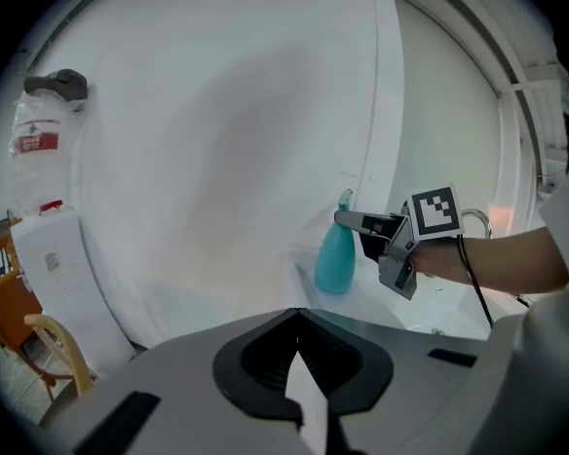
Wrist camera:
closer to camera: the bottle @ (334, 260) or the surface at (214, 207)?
the bottle @ (334, 260)
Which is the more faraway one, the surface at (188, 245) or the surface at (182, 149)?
the surface at (188, 245)
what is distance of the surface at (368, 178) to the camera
12.6 inches
